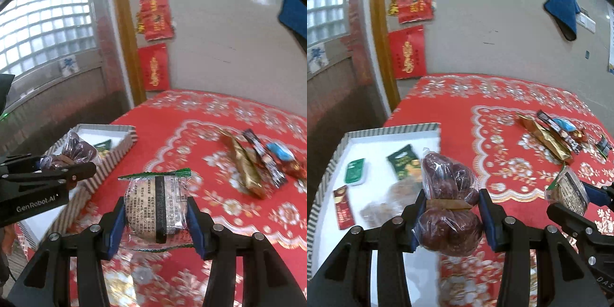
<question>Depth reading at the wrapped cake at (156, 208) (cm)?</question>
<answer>~9.9 centimetres</answer>
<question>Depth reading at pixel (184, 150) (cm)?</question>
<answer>~30.0 centimetres</answer>
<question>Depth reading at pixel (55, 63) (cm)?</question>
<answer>~38.2 centimetres</answer>
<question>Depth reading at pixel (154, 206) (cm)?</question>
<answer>~10.0 centimetres</answer>
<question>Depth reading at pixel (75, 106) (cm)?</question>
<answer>~53.5 centimetres</answer>
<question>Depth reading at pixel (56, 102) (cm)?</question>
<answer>~45.3 centimetres</answer>
